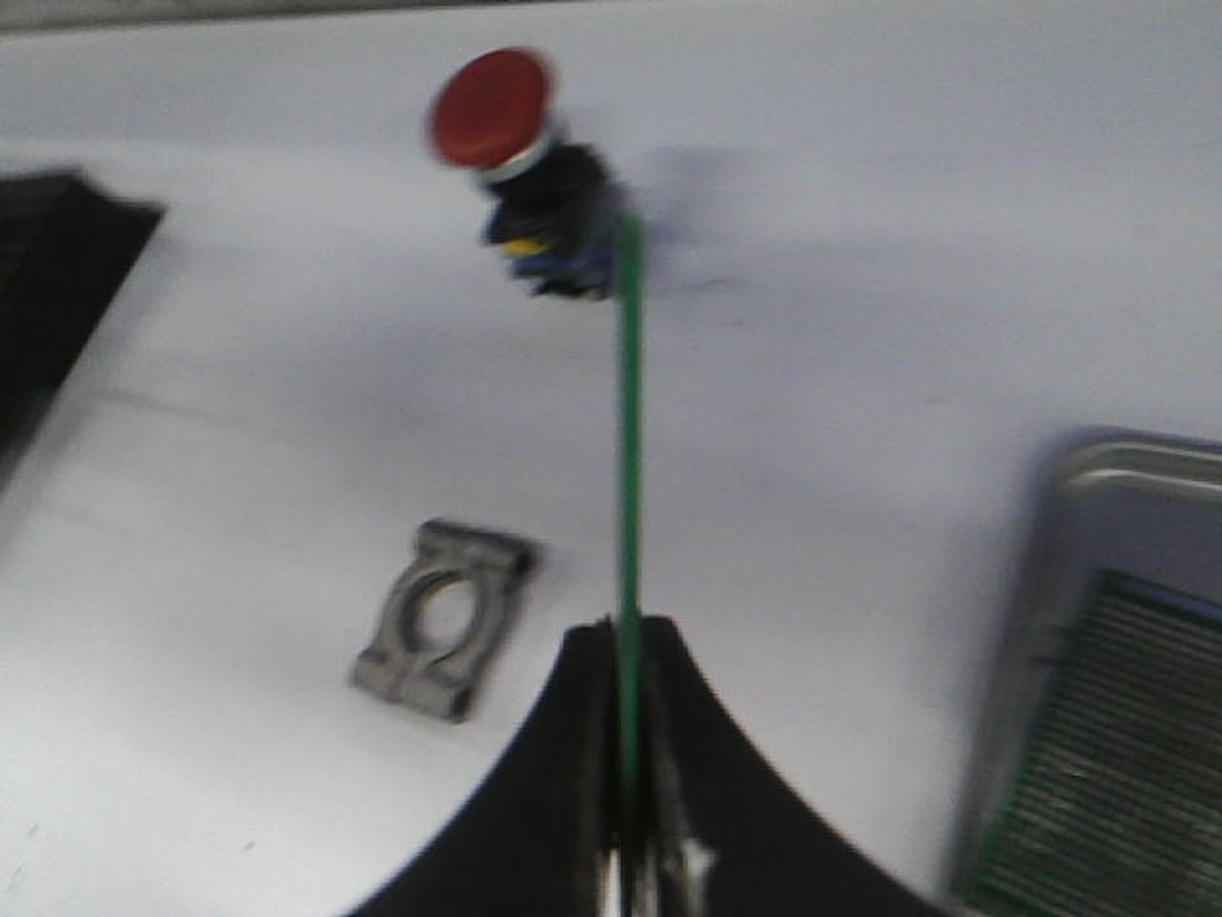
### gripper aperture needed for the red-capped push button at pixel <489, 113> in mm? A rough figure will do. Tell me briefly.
It measures about 38 millimeters.

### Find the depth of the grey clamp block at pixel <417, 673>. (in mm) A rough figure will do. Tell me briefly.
Approximately 269 millimeters.

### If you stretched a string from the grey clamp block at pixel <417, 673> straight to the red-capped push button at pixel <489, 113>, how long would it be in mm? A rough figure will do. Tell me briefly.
About 159 millimeters apart.

